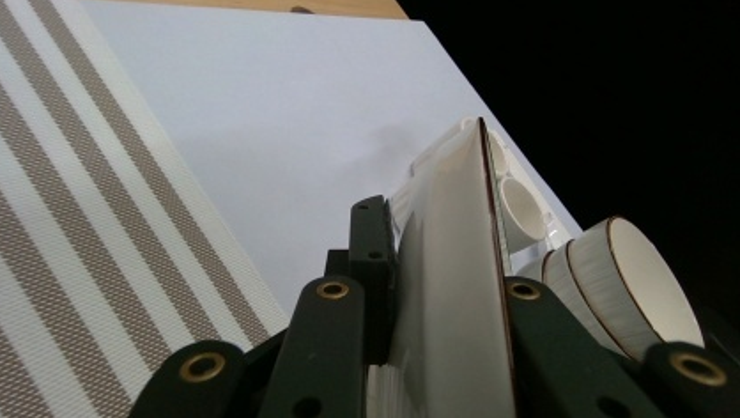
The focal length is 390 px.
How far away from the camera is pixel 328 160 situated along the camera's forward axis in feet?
1.015

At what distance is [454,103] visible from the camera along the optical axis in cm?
51.5

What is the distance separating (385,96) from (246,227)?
0.240 meters

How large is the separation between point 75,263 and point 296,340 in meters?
0.164

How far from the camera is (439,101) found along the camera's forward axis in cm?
48.9

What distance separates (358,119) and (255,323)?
217 millimetres

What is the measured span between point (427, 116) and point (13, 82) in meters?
0.361

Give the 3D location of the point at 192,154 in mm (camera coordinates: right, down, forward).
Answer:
(-109, -33, 235)

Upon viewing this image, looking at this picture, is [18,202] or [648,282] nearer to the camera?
[18,202]

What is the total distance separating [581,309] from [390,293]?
235 millimetres

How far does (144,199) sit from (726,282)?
2.891 ft

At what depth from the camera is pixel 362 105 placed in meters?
0.377

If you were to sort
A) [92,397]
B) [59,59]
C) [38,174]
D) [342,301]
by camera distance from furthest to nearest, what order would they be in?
[59,59]
[38,174]
[92,397]
[342,301]

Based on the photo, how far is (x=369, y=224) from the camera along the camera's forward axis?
0.312 ft

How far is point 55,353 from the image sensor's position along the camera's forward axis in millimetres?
153

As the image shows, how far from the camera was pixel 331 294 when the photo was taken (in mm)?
73

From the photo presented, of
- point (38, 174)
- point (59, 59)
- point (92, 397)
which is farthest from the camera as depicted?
point (59, 59)

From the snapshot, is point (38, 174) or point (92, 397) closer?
point (92, 397)

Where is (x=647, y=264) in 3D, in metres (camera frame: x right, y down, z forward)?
(0.231, 0.046, 0.318)

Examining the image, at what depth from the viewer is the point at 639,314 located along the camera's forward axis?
0.792 ft

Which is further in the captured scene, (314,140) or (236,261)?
(314,140)

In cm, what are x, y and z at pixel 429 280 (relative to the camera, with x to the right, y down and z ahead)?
(1.2, 1.4, 7.7)

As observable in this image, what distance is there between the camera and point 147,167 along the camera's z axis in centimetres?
21.4
